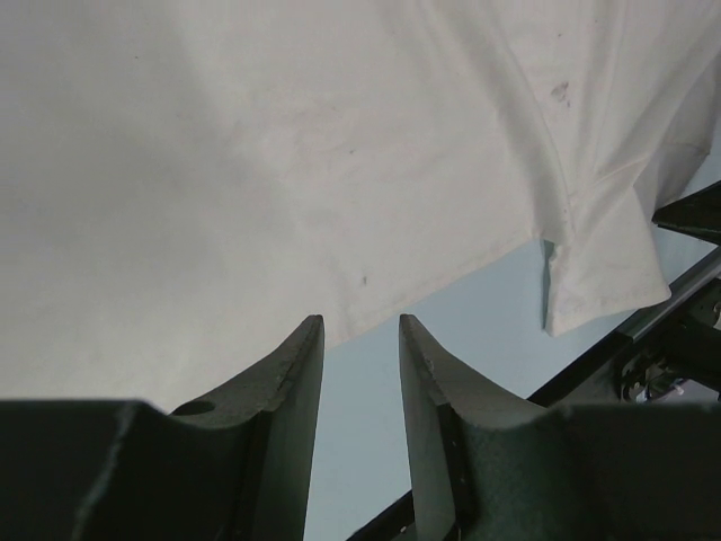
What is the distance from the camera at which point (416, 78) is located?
0.770 ft

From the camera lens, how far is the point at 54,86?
16.0 centimetres

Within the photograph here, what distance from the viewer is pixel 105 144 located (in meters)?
0.174

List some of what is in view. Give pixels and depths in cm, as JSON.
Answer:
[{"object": "cream t-shirt", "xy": [282, 147], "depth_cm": 21.1}, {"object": "blue table", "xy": [486, 326], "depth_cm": 33.5}]

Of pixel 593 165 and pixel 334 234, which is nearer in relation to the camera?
pixel 334 234

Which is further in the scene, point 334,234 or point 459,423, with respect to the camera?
point 334,234

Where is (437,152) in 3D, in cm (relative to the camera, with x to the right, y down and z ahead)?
(4.3, -7.1, 25.8)

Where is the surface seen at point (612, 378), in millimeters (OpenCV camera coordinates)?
(267, 112, 470)

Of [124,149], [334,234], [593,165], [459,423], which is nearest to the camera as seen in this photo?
[459,423]

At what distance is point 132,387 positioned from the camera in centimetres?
21.1

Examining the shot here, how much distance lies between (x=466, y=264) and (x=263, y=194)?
15.2 centimetres

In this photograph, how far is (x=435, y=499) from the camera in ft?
0.278

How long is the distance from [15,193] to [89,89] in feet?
0.158

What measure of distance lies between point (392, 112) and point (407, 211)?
0.057 meters

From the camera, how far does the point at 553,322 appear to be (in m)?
0.372

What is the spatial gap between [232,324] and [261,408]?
16.2cm

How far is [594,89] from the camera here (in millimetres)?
308

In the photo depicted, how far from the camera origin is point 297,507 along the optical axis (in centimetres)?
10.4
